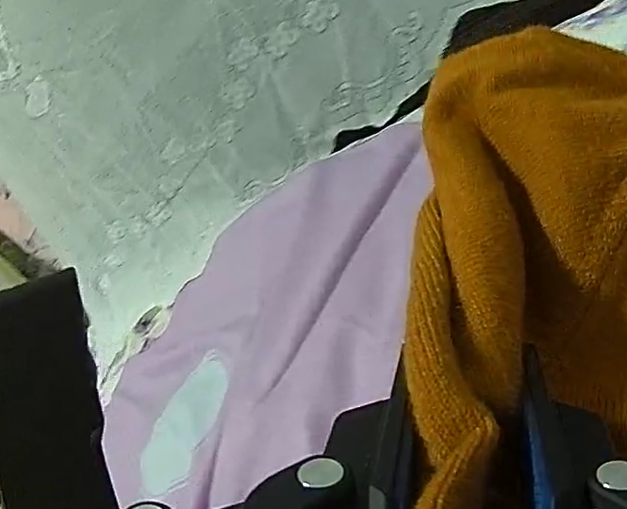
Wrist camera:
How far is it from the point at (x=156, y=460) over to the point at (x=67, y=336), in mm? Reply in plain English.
Between the point at (x=156, y=460) and the point at (x=67, y=336), the distance is 456 mm.

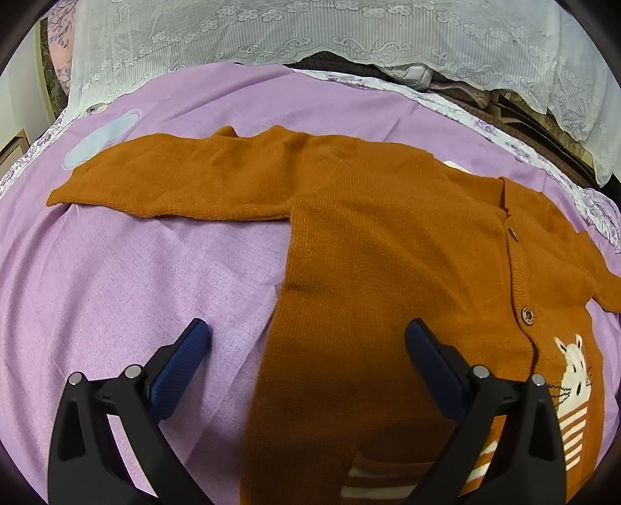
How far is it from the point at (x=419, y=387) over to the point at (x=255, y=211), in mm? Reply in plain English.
Between the point at (x=419, y=387) and the point at (x=255, y=211), the distance is 125 mm.

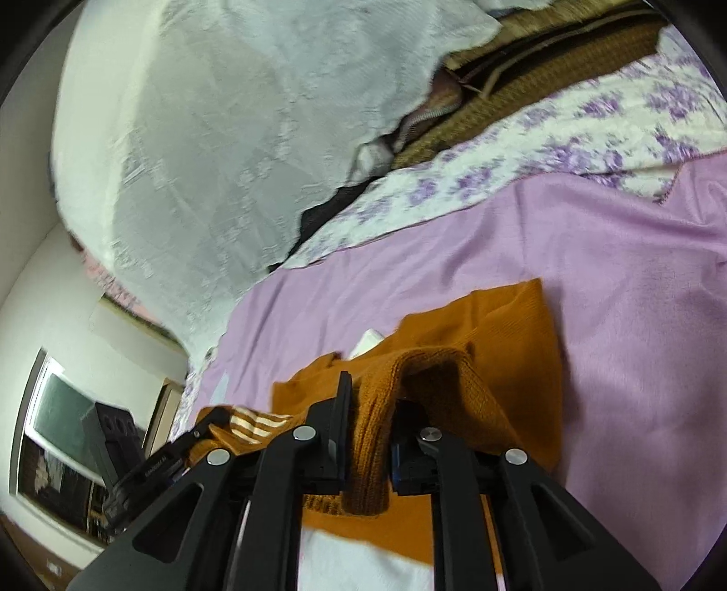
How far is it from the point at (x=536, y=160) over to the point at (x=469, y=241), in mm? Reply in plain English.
Between the point at (x=536, y=160) and the point at (x=469, y=241), the distance is 96 mm.

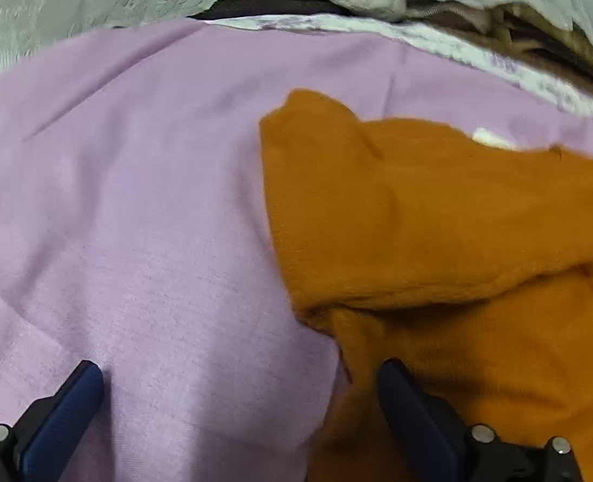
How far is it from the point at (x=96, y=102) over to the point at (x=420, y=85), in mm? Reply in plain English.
Between the point at (x=96, y=102) and the point at (x=420, y=85), the distance is 255 mm.

